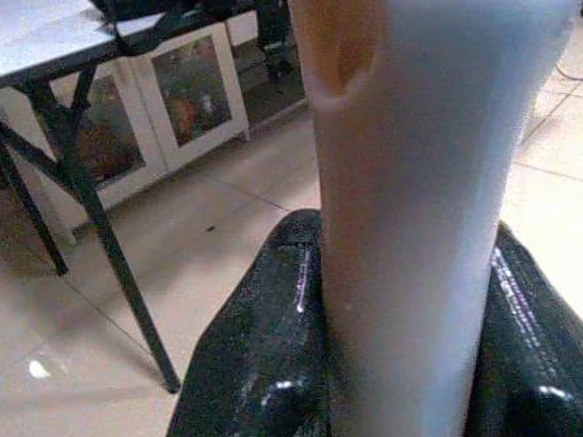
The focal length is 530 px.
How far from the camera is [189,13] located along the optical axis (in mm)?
757

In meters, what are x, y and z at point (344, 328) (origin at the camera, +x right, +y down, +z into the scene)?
(0.006, 0.013, 0.064)

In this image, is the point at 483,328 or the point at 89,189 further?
the point at 89,189

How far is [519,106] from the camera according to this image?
0.05 meters

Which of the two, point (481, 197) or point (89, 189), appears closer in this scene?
point (481, 197)

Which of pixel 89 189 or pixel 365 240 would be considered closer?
pixel 365 240

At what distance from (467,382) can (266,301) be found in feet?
0.09

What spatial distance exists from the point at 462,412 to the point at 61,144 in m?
0.79

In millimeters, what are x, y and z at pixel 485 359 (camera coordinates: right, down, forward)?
(23, 17, 63)

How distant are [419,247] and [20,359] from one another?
1267 millimetres

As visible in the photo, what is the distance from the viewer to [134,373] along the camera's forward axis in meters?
1.06

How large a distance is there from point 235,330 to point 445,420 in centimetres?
2.9

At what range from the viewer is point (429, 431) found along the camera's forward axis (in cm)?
6.8

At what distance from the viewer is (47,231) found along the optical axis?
130.5 centimetres

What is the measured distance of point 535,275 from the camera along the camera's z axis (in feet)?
0.22

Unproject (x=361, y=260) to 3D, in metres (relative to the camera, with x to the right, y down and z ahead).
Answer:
(0.008, 0.005, 0.058)

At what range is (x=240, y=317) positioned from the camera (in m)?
0.07

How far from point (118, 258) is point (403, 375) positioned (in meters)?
0.84

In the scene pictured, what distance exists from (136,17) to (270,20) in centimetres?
19.1

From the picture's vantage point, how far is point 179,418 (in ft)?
0.20

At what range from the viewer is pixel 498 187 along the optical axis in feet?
0.18
